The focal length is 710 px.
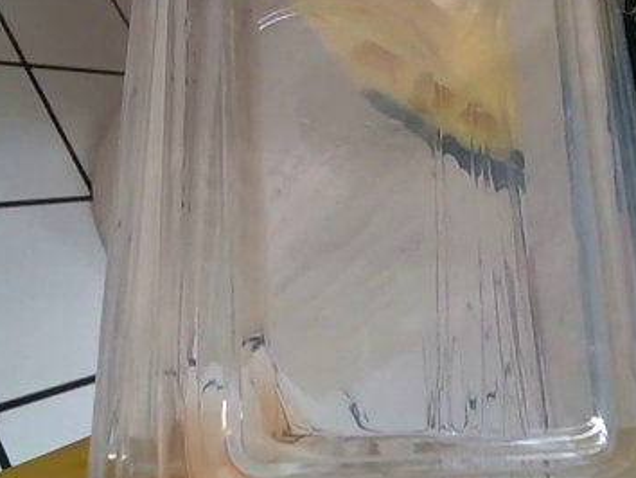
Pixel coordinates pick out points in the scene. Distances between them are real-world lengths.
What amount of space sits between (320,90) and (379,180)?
0.012 meters

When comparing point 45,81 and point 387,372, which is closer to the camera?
point 387,372

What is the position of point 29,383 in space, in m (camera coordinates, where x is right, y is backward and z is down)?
(-0.121, -0.309, 0.061)

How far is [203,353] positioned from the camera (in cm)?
6.6

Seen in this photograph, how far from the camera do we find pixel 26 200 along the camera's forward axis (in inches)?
14.47

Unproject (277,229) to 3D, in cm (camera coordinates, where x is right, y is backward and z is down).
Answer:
(-0.4, -7.1, -0.1)

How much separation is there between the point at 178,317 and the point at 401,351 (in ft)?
0.070

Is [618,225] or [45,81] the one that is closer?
[618,225]

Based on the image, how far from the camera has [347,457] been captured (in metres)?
0.065

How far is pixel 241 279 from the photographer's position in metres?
0.069

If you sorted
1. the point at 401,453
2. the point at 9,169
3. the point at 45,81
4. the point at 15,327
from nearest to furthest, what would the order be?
1. the point at 401,453
2. the point at 15,327
3. the point at 9,169
4. the point at 45,81

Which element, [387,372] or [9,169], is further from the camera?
[9,169]

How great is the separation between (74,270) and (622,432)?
1.077ft

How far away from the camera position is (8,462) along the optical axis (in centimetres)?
28.5

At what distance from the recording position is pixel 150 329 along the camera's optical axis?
0.067 m

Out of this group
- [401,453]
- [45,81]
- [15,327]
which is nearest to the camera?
[401,453]

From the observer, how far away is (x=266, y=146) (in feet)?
0.242

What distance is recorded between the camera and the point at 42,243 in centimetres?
35.8

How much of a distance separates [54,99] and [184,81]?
0.384 metres

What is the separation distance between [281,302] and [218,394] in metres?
0.010

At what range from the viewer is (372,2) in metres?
0.081

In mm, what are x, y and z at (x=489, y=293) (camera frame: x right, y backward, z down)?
(17, -72, 6)

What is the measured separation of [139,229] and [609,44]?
5.5 centimetres
